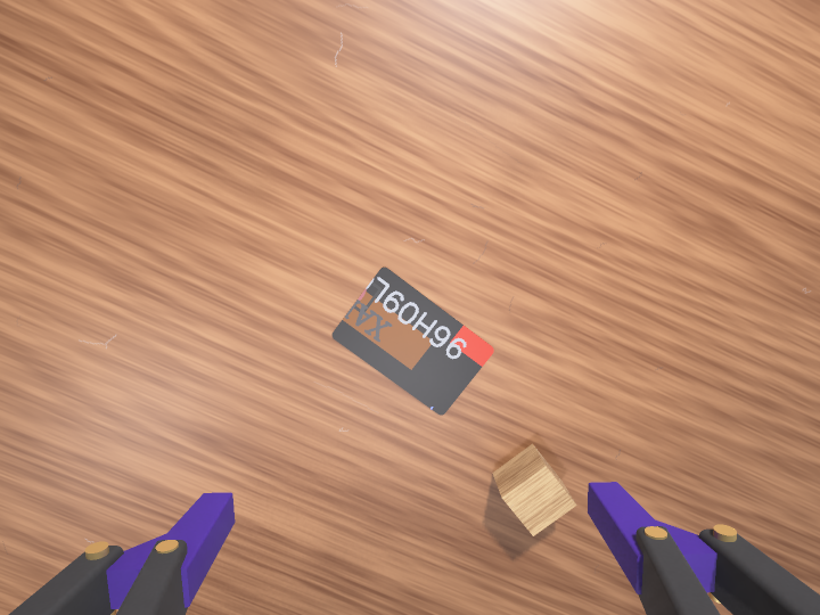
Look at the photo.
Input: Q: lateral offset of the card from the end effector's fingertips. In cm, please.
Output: 0.3 cm right
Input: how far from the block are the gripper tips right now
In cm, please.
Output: 20.2 cm
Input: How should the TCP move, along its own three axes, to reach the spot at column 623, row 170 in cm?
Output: 12.7 cm right; 10.1 cm up; 20.1 cm forward
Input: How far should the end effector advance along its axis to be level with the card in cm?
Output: 19.8 cm
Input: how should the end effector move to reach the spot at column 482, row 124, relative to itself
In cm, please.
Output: 4.3 cm right; 12.6 cm up; 19.9 cm forward
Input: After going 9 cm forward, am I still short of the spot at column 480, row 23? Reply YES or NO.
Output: YES
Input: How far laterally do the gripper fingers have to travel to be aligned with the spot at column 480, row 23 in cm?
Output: 4.1 cm right
